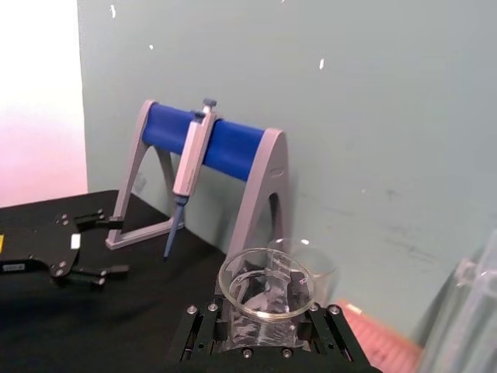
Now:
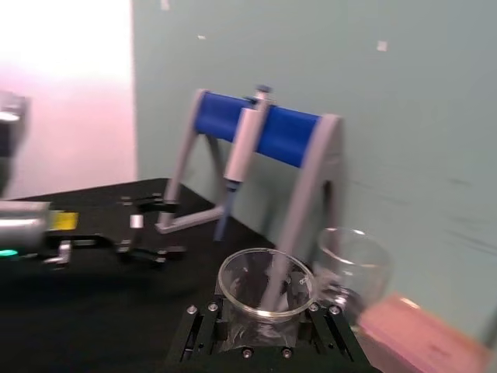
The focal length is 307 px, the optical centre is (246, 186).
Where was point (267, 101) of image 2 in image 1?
[212, 114]
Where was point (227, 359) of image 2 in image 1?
on the gripper
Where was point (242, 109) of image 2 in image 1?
[190, 121]
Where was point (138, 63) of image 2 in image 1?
[86, 70]
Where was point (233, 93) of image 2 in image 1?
[183, 104]
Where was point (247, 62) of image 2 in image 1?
[197, 74]
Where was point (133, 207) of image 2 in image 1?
[70, 226]
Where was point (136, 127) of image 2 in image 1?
[84, 137]
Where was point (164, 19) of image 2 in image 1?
[112, 26]
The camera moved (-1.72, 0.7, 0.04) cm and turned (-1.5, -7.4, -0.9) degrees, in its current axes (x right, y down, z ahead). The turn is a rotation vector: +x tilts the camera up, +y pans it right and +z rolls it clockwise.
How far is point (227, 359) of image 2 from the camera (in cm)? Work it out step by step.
Match in image 1: it moves with the camera, so can't triangulate
Estimated depth ≈ 10.0 cm
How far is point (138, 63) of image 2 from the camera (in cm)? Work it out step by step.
Match in image 1: (86, 70)
Lens distortion: small
Corrected for the turn = (86, 70) rotated by (1.5, 7.4, 0.9) degrees = (134, 65)
Disparity in x = 134 - 138 = -4 px, too small to triangulate
Estimated depth ≈ 95.4 cm
